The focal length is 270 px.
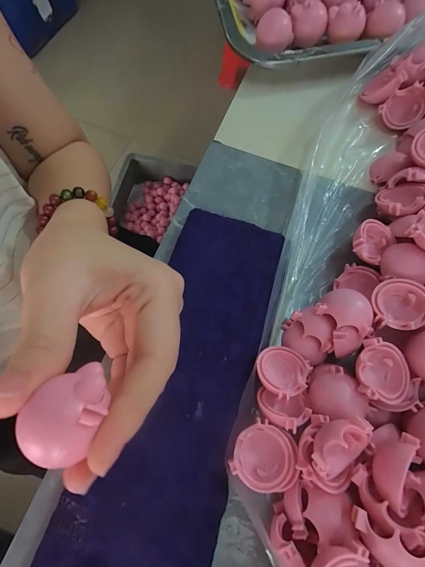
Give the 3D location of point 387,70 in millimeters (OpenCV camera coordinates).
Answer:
(144, -176, 231)

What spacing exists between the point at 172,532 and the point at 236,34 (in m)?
0.347

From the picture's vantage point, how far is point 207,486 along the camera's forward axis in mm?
142

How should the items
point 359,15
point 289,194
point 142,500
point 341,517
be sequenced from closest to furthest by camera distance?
1. point 341,517
2. point 142,500
3. point 289,194
4. point 359,15

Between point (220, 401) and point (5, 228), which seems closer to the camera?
point (220, 401)

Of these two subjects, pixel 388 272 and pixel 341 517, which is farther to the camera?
pixel 388 272

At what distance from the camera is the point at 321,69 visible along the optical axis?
234 mm

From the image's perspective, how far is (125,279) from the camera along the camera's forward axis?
0.122 m

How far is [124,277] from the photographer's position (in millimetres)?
123

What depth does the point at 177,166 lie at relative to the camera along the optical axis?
98.9 cm

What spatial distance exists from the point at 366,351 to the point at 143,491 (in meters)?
0.141

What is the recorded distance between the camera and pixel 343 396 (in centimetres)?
13.7

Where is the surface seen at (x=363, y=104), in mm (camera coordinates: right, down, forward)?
(128, -151, 235)

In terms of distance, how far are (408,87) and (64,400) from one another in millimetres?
305

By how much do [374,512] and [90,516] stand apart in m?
0.137

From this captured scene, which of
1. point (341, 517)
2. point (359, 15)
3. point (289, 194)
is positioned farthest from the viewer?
point (359, 15)

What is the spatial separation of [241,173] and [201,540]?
23.2 centimetres

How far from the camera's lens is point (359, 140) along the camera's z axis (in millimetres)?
221

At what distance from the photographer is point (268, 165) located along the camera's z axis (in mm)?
217

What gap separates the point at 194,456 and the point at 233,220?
151mm

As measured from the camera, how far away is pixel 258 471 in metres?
0.136

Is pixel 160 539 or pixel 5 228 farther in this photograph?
pixel 5 228

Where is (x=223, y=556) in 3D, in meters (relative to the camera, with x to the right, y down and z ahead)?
(0.006, 0.144, 0.140)
